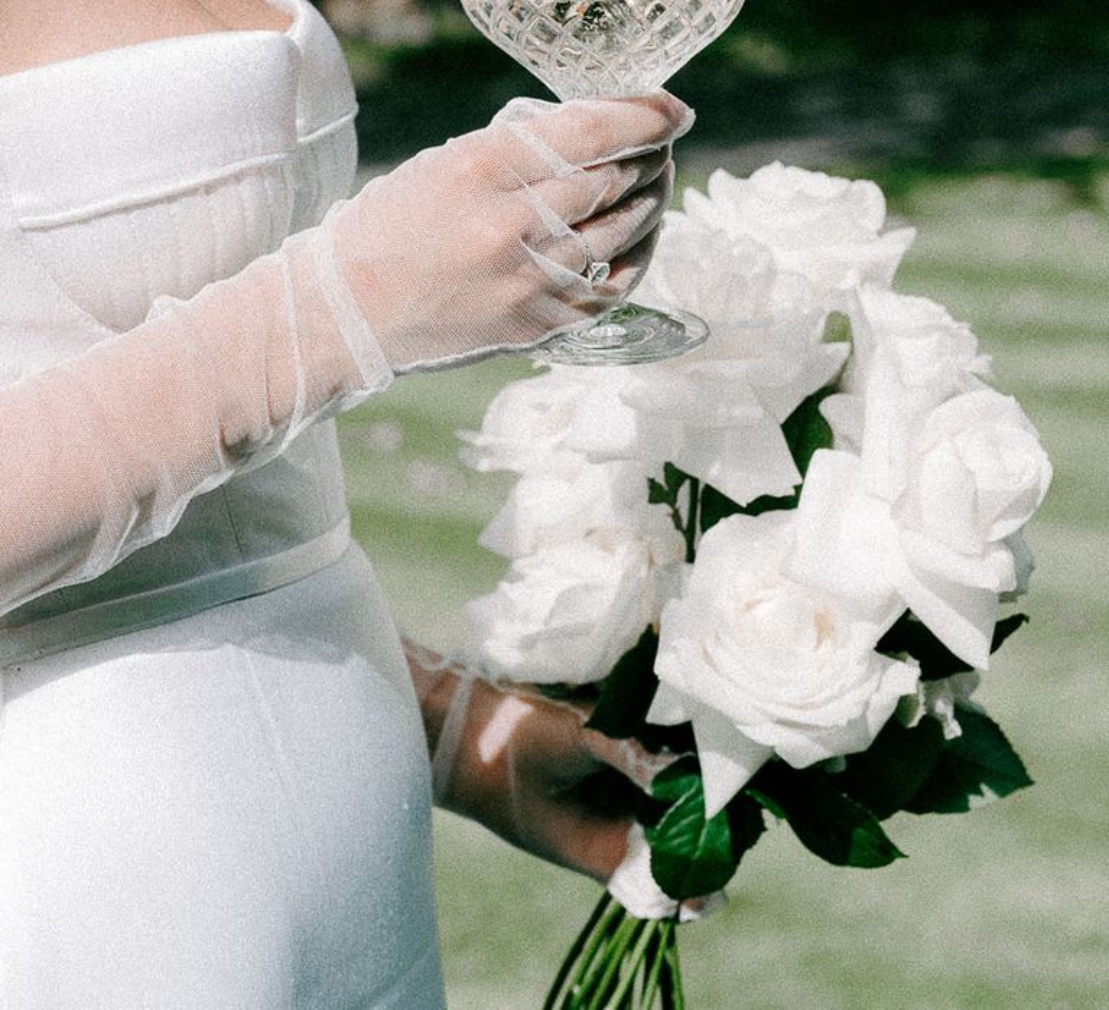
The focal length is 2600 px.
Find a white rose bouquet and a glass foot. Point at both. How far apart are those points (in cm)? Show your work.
White rose bouquet: at (764, 557), depth ≈ 108.6 cm
Glass foot: at (624, 338), depth ≈ 106.3 cm
Offset across the image ≈ 10.8 cm
Depth offset = 108.6 - 106.3 = 2.3 cm
Distance = √(offset across the image² + depth offset²) = √(10.8² + 2.3²) = 11.0 cm
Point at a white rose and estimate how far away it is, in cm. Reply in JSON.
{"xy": [770, 660], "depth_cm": 107.2}
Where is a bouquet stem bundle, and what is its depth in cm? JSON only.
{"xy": [620, 964], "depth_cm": 118.6}
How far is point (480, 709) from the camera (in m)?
1.227
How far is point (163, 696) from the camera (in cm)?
101.7
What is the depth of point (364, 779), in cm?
107.2
